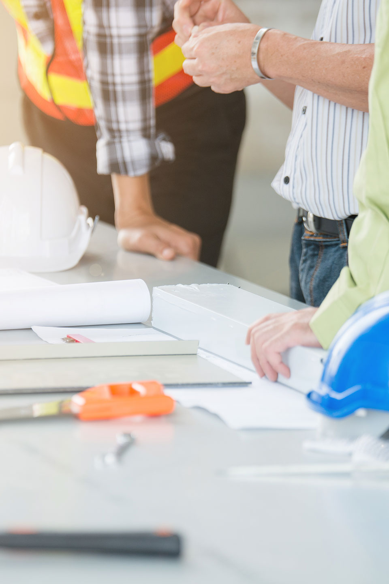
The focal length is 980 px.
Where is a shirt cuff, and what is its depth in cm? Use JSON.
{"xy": [337, 308], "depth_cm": 152.4}
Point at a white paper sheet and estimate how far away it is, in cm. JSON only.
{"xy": [250, 402], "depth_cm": 148.6}
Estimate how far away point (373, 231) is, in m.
1.499
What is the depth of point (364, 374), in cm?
139.5
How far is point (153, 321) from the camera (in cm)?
189.5
